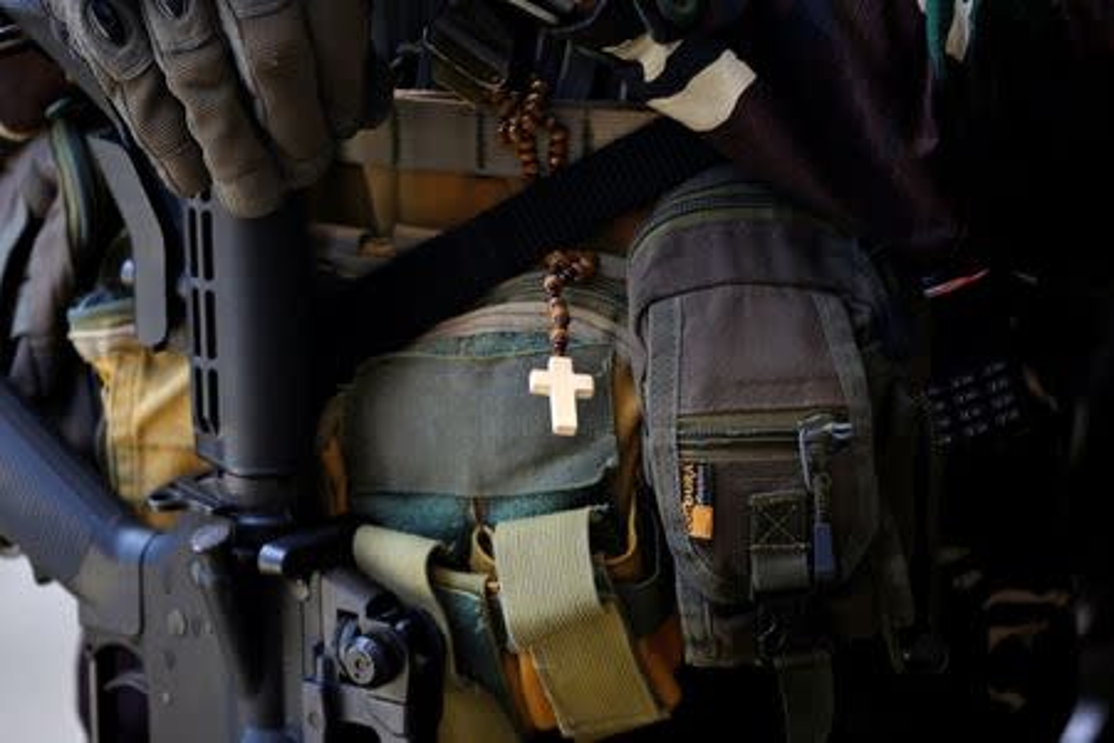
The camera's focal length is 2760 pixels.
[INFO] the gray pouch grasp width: 3.5in
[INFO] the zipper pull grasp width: 0.3in
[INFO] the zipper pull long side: 2.3in
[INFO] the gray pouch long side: 6.9in
